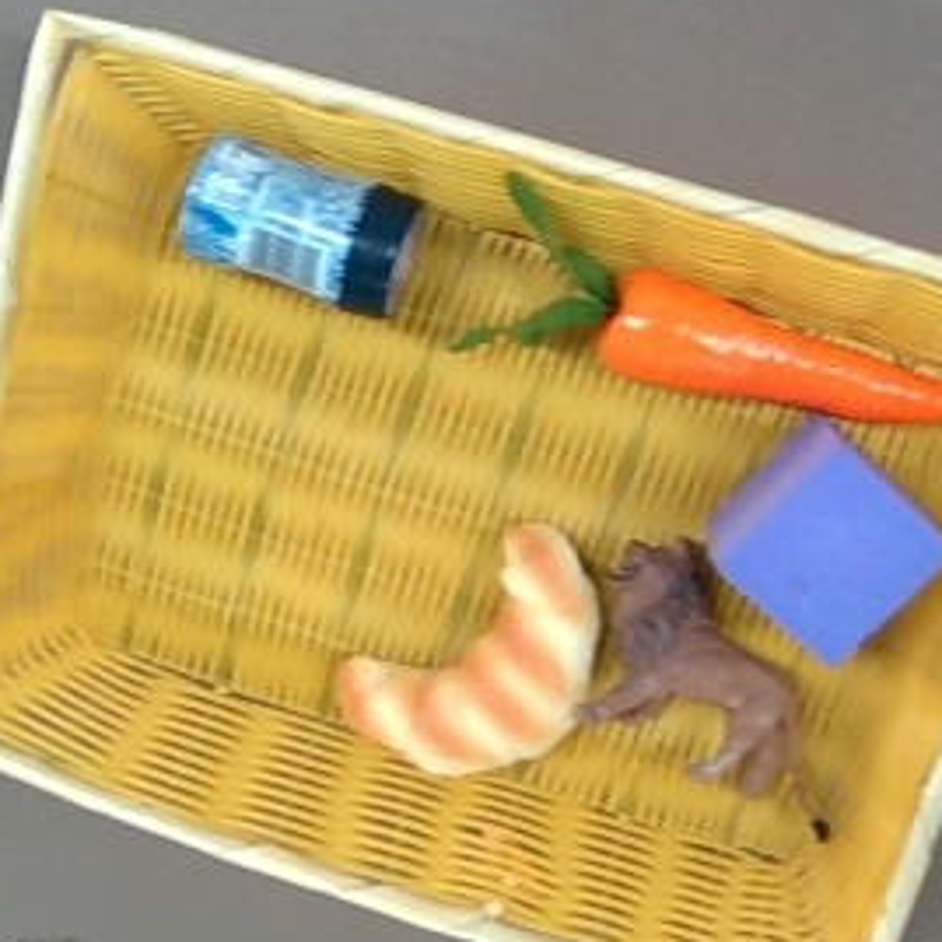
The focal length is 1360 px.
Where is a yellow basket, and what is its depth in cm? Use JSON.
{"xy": [232, 485], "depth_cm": 55.2}
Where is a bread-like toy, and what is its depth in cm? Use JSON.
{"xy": [481, 712], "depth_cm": 52.8}
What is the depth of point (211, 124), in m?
0.50
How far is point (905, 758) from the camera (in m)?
0.51
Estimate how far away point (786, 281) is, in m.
0.49
